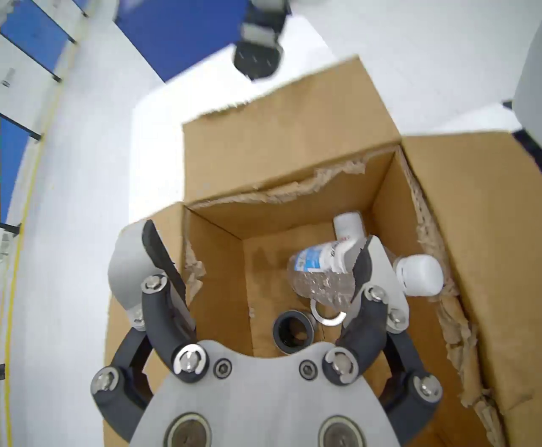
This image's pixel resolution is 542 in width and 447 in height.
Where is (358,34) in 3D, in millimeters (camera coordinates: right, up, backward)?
(645, 1328, -1293)

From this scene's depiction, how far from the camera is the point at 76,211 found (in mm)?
1710

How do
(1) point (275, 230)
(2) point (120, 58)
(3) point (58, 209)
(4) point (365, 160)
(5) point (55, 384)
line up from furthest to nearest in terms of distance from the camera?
(2) point (120, 58) > (3) point (58, 209) > (5) point (55, 384) > (1) point (275, 230) > (4) point (365, 160)

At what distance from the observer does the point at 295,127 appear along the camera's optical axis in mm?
222

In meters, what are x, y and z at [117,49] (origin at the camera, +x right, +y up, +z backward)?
(-1.992, 2.455, -2.552)

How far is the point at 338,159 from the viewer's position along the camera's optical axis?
19.9cm

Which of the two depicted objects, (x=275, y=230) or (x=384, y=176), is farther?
(x=275, y=230)

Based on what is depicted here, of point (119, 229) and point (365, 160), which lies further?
point (119, 229)

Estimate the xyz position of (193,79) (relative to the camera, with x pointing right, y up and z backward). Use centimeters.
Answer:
(-21.2, 45.4, -59.7)

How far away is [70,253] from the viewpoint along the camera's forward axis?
157.9 cm

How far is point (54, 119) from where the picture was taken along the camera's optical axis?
2.493m

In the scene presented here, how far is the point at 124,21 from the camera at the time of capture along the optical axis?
2.135ft

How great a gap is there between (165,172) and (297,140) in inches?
16.27

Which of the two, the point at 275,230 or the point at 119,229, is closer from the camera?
the point at 275,230

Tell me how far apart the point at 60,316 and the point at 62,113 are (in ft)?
8.829

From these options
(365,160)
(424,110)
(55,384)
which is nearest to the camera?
(365,160)

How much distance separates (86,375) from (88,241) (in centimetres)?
95.0

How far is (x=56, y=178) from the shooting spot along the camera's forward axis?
6.511 feet

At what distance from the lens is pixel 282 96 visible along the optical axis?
242 millimetres

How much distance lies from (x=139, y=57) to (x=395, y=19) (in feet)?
8.630

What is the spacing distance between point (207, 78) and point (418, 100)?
1117 millimetres

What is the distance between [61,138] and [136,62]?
49.46 inches

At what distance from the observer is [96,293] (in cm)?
136.8
